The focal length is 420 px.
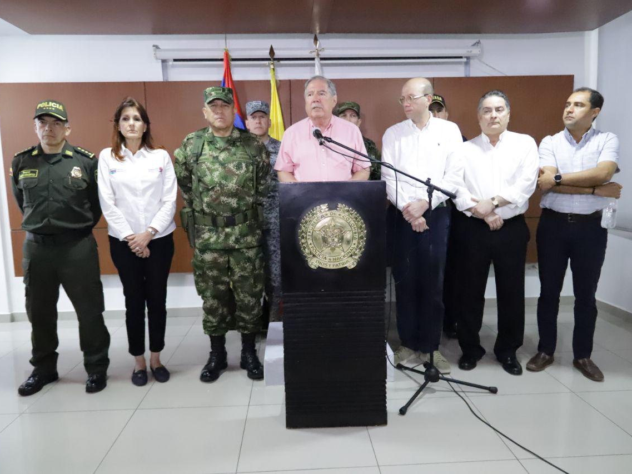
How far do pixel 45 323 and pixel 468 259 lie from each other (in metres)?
2.76

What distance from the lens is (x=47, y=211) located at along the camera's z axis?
2441 millimetres

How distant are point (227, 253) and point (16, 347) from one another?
219 cm

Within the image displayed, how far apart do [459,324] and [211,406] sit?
171 centimetres

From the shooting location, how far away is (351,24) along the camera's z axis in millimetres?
3614

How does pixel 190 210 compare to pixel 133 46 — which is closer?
pixel 190 210

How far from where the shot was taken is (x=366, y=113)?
12.5 feet

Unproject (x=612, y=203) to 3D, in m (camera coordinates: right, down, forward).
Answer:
(1.84, -0.21, 2.61)

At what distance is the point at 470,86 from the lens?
385 cm

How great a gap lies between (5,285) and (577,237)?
4.86m

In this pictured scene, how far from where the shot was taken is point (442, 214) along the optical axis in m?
2.68

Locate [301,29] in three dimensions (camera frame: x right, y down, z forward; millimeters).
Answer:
(-130, -1855, 3731)

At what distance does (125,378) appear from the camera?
9.22 ft

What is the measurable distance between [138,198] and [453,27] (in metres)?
3.09

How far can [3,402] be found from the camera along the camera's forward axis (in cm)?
252

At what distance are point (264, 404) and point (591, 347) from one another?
84.5 inches

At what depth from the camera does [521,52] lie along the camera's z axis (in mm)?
4053

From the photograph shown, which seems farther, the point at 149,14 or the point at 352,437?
the point at 149,14

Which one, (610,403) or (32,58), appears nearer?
(610,403)

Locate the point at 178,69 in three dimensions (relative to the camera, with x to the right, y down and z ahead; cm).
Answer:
(-128, -157, 389)

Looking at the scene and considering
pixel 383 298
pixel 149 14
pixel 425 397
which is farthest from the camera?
pixel 149 14

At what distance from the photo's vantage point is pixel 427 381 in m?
2.47

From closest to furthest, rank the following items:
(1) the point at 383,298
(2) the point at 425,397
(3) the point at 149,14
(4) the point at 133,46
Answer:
(1) the point at 383,298, (2) the point at 425,397, (3) the point at 149,14, (4) the point at 133,46
